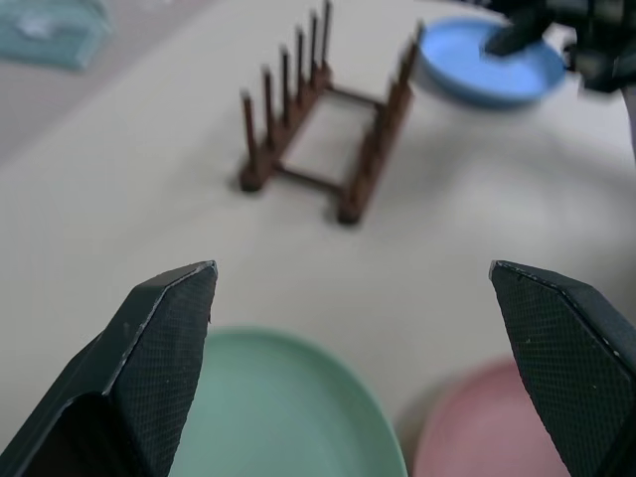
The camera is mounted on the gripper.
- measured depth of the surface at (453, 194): 37.4 cm.
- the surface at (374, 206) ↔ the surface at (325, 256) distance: 7.3 cm.
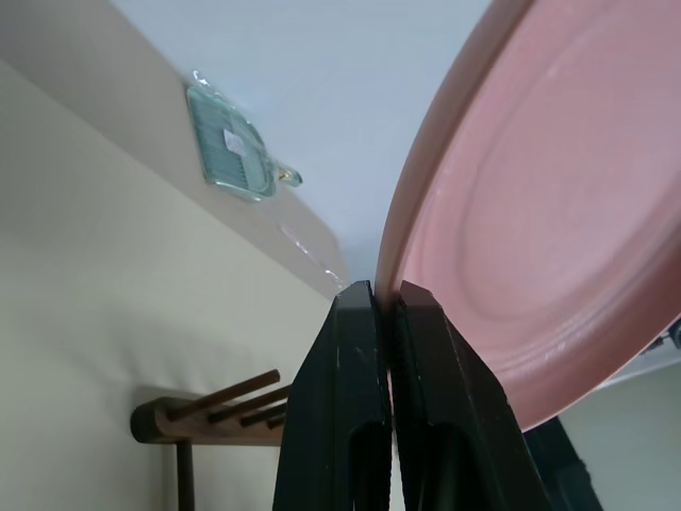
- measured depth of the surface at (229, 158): 51.0 cm.
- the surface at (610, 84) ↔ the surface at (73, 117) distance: 33.9 cm.
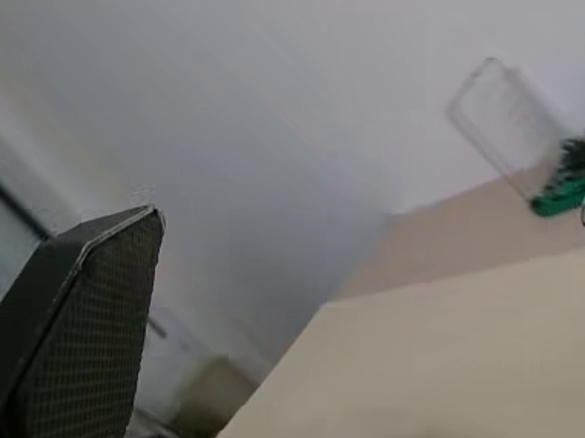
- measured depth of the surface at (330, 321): 84.8 cm.
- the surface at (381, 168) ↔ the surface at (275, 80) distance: 21.5 cm.
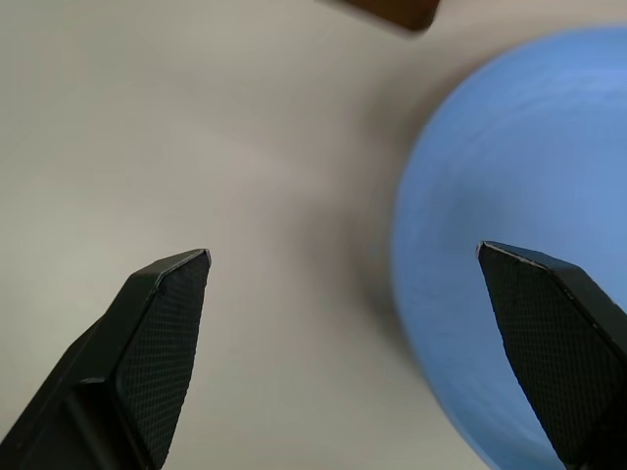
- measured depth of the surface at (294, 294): 17.6 cm.
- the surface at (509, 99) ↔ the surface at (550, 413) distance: 14.9 cm.
